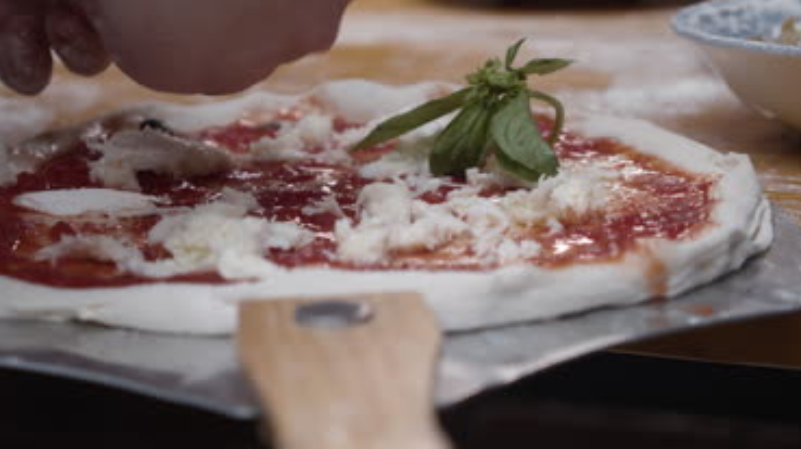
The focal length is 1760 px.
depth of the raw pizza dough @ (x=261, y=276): 569 mm
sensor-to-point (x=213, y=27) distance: 625 mm
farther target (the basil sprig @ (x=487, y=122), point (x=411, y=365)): the basil sprig @ (x=487, y=122)
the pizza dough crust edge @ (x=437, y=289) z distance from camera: 554 mm
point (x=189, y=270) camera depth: 580 mm
